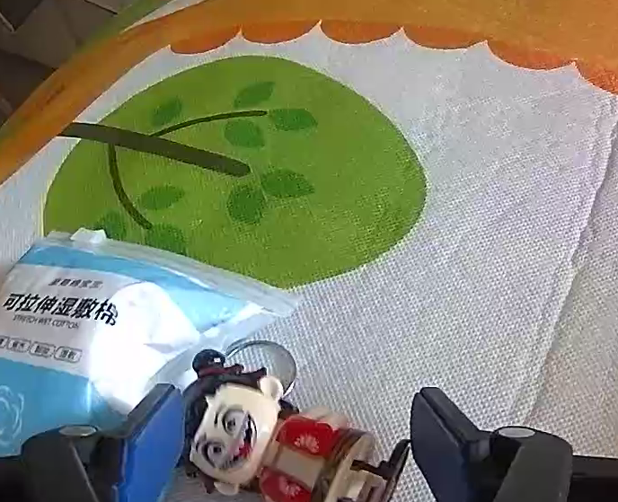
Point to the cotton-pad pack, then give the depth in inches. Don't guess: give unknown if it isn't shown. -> [71, 345], 6.6 inches
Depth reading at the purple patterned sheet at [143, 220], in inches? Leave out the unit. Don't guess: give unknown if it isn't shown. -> unknown
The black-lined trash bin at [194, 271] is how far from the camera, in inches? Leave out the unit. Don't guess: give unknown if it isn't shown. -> unknown
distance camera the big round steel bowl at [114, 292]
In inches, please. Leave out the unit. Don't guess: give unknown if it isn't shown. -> unknown
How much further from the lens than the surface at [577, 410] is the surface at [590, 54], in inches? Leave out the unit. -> 3.9
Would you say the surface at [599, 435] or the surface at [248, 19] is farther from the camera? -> surface at [248, 19]
